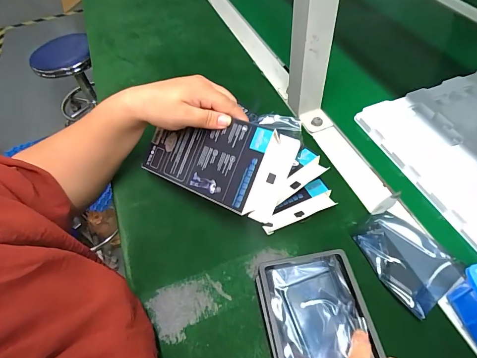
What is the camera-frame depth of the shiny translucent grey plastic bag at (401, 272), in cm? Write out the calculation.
Edges: (365, 221), (443, 296)
Physical span parallel to the image plane: about 11.9 cm
Span in pixels = sqrt((443 - 365)^2 + (296 - 221)^2) = 108 px
Focal length: about 310 px
Distance from the camera = focal length * physical span / span in pixels = 310 * 11.9 / 108 = 34.2 cm
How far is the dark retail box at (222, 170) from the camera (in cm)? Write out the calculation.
Edges: (156, 129), (284, 183)
Physical span parallel to the image plane: about 16.2 cm
Span in pixels = sqrt((284 - 156)^2 + (183 - 129)^2) = 139 px
Distance from the camera = focal length * physical span / span in pixels = 310 * 16.2 / 139 = 36.1 cm
